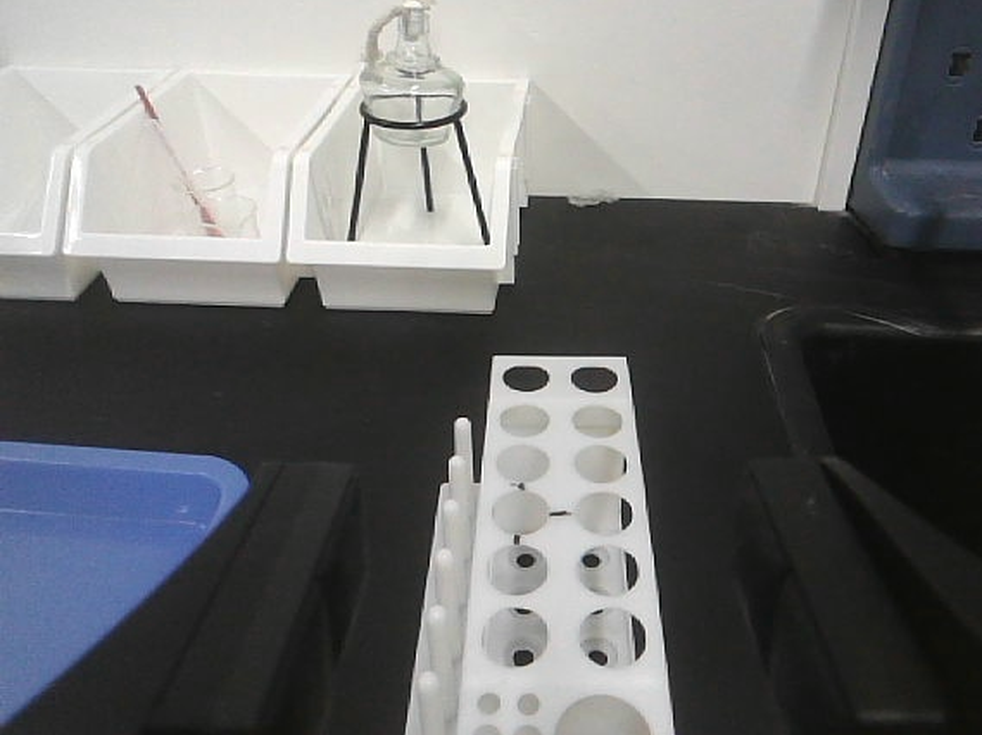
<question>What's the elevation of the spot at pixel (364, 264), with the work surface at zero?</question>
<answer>Its height is 0.056m.</answer>
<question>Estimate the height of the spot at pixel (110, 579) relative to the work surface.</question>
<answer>Its height is 0.000m.</answer>
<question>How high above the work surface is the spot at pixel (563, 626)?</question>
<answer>Its height is 0.098m.</answer>
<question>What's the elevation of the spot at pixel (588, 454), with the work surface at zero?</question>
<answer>It's 0.098m up.</answer>
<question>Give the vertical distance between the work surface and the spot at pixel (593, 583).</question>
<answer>Its height is 0.094m.</answer>
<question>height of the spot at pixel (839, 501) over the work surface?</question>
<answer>It's 0.281m up.</answer>
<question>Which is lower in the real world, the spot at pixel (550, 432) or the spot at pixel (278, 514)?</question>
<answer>The spot at pixel (550, 432) is lower.</answer>
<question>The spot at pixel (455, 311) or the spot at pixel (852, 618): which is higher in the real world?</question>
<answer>It's the spot at pixel (852, 618).</answer>
